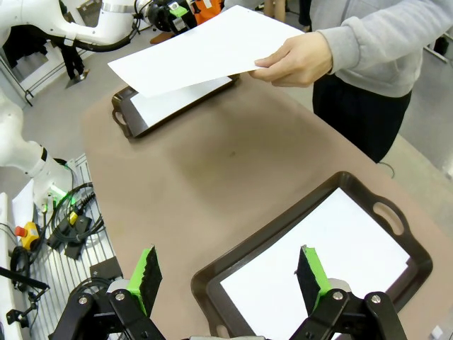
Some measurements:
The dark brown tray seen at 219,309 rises 1.0 in from the table.
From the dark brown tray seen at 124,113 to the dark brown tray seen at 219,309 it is 26.2 in.
